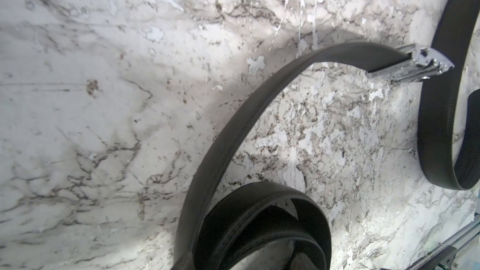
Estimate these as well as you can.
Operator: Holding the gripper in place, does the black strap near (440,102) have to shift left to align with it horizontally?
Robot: yes
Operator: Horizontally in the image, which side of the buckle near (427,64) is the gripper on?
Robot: left
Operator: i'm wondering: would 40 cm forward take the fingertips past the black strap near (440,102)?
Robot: yes
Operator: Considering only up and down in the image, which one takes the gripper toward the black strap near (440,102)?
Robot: up
